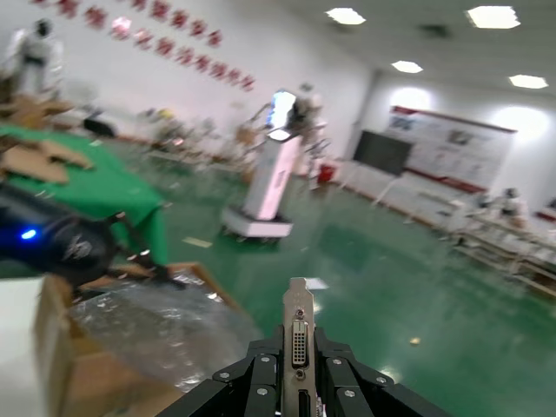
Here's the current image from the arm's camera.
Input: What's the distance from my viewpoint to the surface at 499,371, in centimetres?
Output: about 272.9 cm
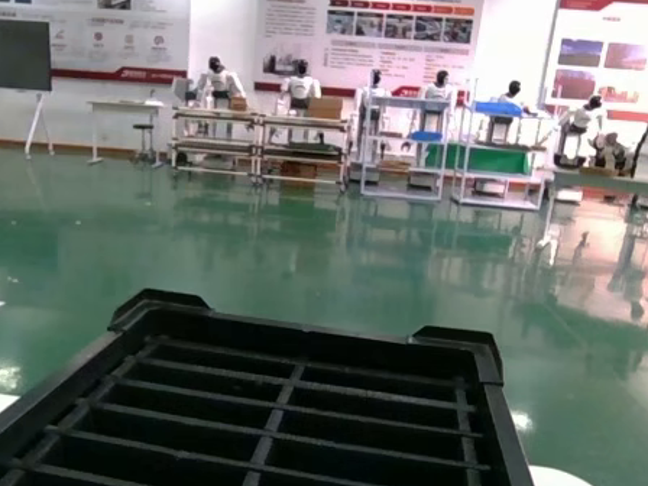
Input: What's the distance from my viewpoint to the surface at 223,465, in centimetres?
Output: about 35.8 cm
